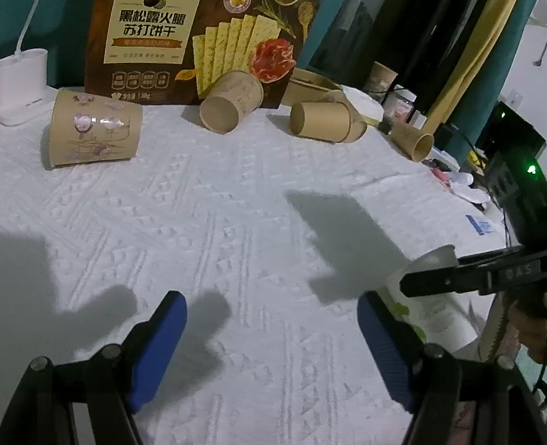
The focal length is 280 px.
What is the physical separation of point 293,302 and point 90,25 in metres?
0.385

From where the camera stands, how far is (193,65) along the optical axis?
0.337 m

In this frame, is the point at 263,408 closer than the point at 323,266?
Yes

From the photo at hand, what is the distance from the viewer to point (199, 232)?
0.221 m

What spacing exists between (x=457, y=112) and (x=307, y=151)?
103.3 cm

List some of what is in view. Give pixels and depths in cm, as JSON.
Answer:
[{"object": "white counter", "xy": [229, 230], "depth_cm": 23.5}]

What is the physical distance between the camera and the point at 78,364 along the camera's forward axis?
6.5 cm

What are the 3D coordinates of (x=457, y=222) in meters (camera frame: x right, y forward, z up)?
(0.345, 0.433, 0.000)

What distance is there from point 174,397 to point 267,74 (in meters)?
0.452

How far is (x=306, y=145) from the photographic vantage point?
1.350 ft

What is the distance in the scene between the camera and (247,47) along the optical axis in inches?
14.00

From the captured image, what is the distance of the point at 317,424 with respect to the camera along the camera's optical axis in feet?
0.460

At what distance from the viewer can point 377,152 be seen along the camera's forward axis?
1.668 ft

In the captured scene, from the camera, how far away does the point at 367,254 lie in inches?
10.96

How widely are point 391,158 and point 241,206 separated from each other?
1.284 feet

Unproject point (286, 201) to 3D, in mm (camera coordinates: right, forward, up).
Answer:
(14, 293, 23)

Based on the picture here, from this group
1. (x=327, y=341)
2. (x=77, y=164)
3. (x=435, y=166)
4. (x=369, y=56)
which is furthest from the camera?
(x=369, y=56)

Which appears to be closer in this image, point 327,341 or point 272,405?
point 272,405
